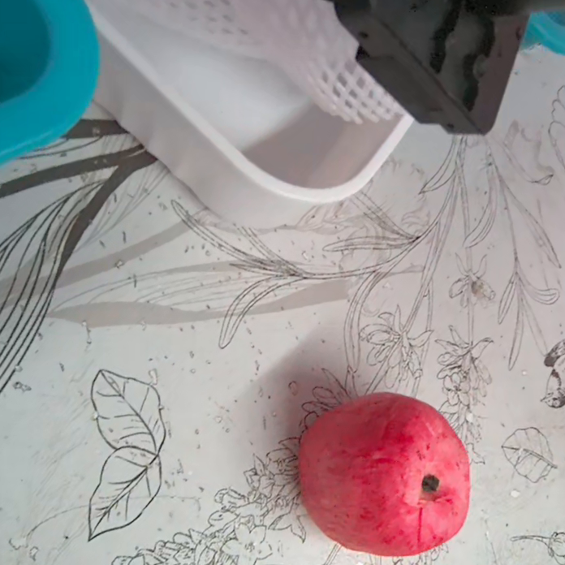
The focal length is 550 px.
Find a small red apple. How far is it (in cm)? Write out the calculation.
Pixel: (383, 454)
Edge pixels: (299, 474), (469, 474)
Apparent size = 469 - 299 = 170 px
Physical size ≈ 7.6 cm
Depth = focal length · physical size / apparent size = 550 · 7.6 / 170 = 24.6 cm
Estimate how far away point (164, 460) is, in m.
0.245
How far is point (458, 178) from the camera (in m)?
0.373
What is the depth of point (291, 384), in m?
0.282
